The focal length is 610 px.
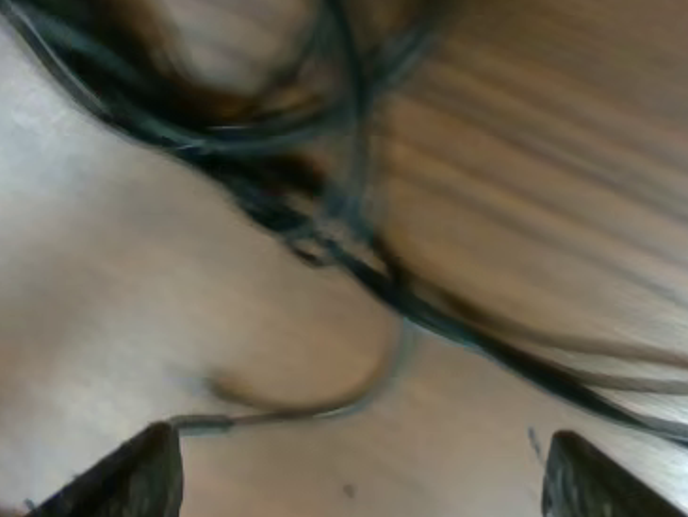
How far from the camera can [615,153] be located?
0.132 meters

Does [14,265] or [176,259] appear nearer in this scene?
[176,259]

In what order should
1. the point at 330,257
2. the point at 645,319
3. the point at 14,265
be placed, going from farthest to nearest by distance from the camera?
the point at 14,265
the point at 330,257
the point at 645,319

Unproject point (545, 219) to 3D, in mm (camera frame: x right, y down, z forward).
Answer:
(49, -9, 146)

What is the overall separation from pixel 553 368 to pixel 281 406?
98mm

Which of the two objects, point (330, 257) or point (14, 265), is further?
point (14, 265)

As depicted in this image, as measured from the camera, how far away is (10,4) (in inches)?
7.12

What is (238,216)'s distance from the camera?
185 millimetres

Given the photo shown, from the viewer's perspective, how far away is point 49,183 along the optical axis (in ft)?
0.697

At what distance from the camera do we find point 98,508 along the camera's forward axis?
6.9 centimetres

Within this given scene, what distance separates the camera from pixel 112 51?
0.571 ft

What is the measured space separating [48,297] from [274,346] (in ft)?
0.335

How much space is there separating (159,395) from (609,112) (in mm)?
196

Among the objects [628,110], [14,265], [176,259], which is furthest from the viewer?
[14,265]

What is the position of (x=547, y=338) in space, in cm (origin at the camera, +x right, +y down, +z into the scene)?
(5.4, 2.1, 16.2)

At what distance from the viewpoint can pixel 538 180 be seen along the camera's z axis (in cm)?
14.2

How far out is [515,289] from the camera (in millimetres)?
159

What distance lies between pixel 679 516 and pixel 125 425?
0.799 ft

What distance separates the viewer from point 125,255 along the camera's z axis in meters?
0.214

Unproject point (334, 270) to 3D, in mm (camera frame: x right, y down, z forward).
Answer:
(-3, 3, 180)

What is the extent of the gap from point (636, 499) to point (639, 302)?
87mm

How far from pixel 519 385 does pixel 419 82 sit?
0.090 metres

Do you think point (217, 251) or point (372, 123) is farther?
point (217, 251)
